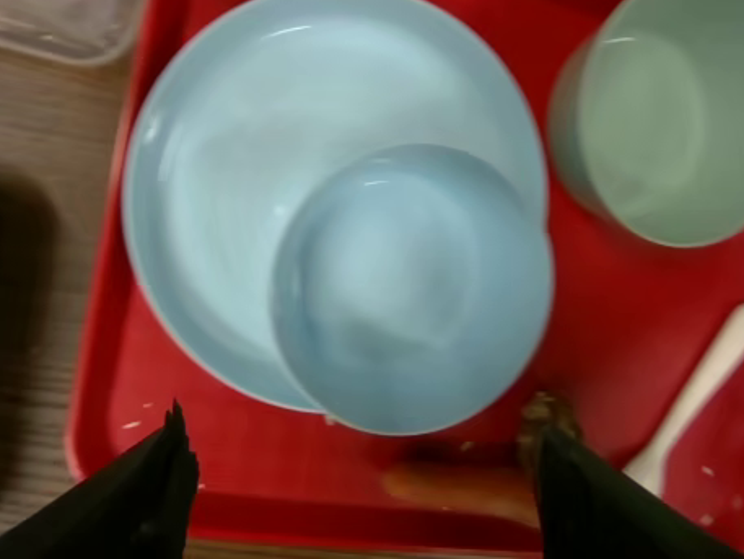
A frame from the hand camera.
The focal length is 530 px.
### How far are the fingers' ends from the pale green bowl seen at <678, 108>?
The gap is 0.281 m.

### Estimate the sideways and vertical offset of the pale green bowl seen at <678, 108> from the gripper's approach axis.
Move the gripper 0.170 m right and 0.024 m up.

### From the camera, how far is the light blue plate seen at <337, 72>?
I'd say 0.238 m.

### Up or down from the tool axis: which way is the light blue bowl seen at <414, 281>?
Move down.

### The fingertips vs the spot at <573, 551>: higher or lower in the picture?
In the picture, the fingertips appear higher than the spot at <573, 551>.

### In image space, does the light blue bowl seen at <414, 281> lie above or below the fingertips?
In the image, the light blue bowl seen at <414, 281> is above the fingertips.

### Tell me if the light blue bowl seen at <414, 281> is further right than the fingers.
Yes

